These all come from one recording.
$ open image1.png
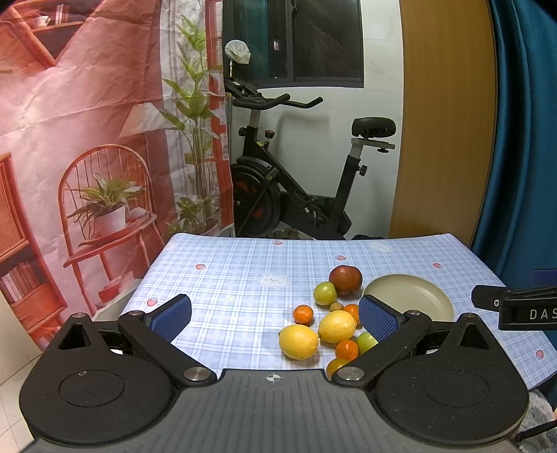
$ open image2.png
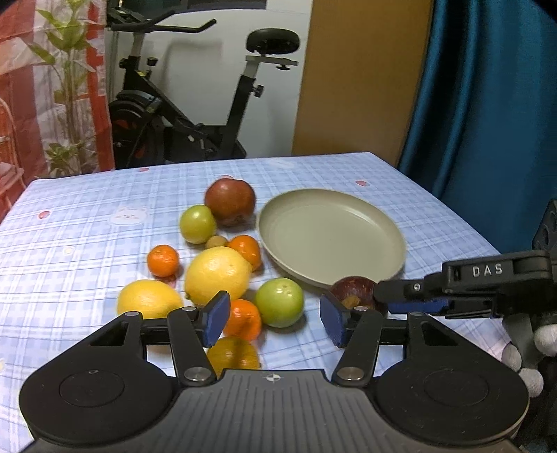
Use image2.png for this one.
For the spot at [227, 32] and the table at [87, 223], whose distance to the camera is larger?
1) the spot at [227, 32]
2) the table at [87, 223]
1
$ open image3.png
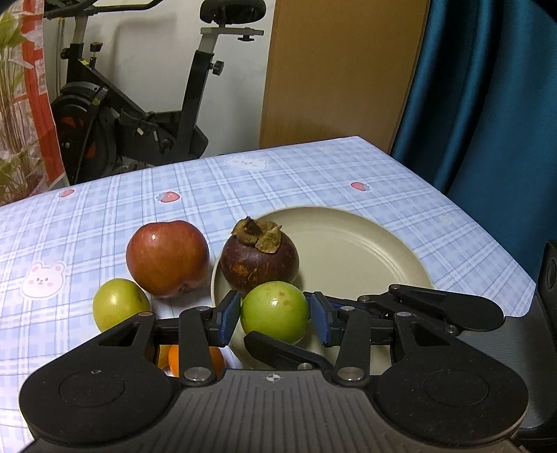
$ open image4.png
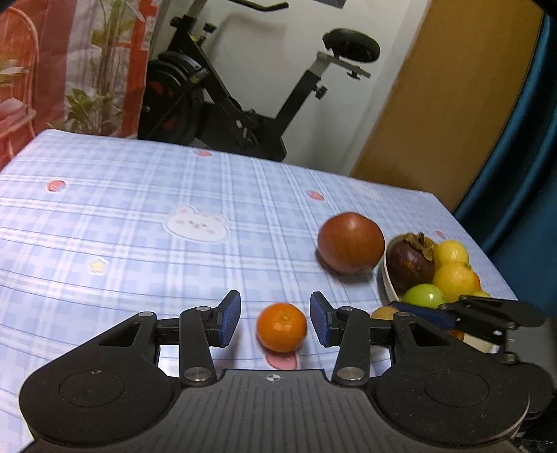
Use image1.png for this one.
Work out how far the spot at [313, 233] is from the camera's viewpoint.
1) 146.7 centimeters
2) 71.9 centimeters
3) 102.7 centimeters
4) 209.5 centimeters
1
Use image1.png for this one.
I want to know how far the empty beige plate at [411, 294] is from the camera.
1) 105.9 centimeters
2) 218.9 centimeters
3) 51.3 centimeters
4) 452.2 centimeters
3
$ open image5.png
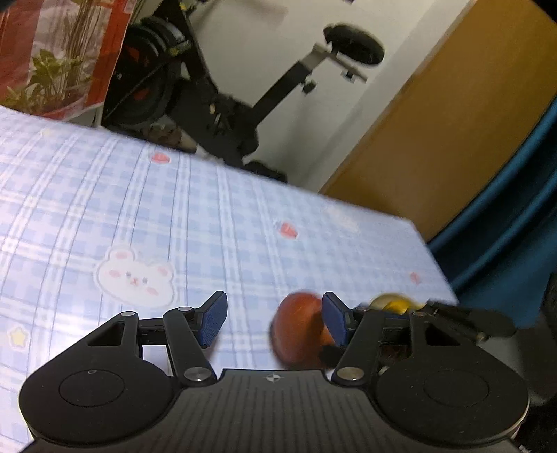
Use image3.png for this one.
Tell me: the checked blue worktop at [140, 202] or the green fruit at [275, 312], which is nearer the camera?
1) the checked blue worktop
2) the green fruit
2
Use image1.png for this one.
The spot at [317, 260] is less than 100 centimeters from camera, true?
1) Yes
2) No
1
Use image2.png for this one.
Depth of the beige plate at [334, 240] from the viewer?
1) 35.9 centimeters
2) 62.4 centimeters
1
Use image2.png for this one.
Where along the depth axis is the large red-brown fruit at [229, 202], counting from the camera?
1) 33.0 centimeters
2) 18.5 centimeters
1
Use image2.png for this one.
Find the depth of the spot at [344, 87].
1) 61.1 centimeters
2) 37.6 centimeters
1
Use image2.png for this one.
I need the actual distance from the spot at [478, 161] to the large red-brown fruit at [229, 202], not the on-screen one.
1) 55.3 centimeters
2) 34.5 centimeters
1
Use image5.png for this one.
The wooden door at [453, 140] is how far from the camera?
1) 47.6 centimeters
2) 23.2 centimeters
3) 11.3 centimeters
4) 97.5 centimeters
1
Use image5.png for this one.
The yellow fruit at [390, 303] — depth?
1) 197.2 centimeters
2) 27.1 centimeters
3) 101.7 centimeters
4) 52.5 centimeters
2
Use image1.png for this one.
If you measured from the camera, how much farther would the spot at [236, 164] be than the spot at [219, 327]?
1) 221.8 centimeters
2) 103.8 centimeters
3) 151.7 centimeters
2
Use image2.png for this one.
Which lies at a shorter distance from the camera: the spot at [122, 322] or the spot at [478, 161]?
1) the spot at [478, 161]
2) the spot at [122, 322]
2
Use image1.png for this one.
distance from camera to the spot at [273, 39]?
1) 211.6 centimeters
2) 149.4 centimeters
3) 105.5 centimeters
2
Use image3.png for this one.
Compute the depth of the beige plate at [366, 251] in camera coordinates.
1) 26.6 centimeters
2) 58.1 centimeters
1
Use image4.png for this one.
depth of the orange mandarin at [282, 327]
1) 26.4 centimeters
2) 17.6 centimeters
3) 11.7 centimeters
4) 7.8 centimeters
2
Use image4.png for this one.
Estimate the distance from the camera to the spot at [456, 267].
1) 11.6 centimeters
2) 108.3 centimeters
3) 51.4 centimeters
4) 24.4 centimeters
4
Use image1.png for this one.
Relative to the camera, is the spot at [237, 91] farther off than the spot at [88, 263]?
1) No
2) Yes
2
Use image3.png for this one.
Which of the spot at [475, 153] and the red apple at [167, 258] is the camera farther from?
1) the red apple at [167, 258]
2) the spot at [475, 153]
2
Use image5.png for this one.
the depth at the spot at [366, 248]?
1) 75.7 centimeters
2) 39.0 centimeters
2
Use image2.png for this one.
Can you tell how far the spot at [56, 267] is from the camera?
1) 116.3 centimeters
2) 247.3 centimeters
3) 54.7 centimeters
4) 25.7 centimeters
4
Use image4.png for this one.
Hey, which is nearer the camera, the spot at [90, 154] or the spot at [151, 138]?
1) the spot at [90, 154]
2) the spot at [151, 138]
1
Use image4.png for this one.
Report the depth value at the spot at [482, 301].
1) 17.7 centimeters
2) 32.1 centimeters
1
